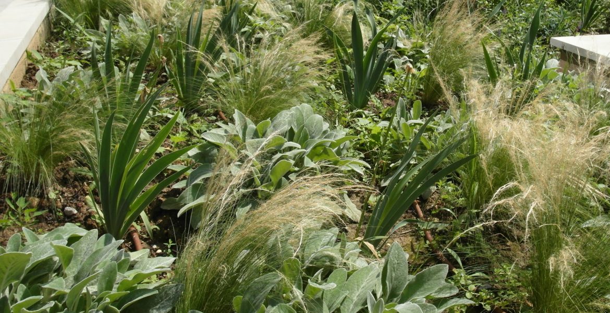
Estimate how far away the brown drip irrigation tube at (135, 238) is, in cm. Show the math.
Endpoints: (131, 226), (139, 250)
Actual span ~ 11.1 cm
Span in pixels = sqrt((139 - 131)**2 + (250 - 226)**2) = 25 px
Focal length ~ 550 px
Distance from the camera = focal length * actual span / span in pixels = 550 * 11.1 / 25 = 244.2 cm
